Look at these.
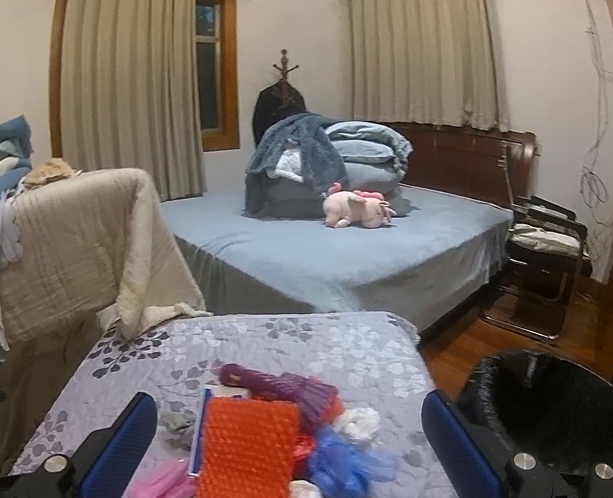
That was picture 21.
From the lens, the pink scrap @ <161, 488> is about 24.0 centimetres away.
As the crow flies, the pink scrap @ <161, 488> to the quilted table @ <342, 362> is 32.6 centimetres.
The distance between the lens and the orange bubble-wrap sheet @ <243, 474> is 23.8 centimetres.
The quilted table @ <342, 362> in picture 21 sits 48.8 centimetres from the camera.
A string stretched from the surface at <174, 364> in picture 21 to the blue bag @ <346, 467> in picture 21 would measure 33.4 centimetres.
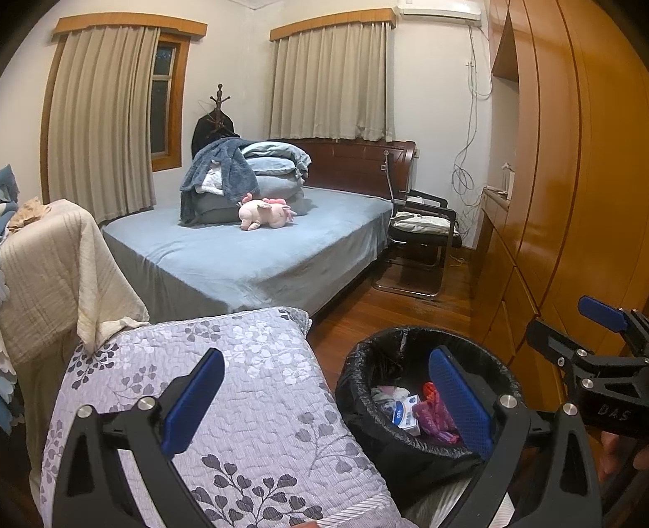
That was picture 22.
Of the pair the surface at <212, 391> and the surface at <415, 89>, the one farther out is the surface at <415, 89>.
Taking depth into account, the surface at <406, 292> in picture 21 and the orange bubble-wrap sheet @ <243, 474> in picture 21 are 93.3 centimetres apart.
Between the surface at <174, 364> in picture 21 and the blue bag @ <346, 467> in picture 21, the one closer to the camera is the blue bag @ <346, 467> in picture 21.
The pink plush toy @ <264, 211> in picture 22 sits 133.2 centimetres from the camera.
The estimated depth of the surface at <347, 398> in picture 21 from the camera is 41.4 centimetres.
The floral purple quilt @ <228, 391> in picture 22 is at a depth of 38.0 centimetres.
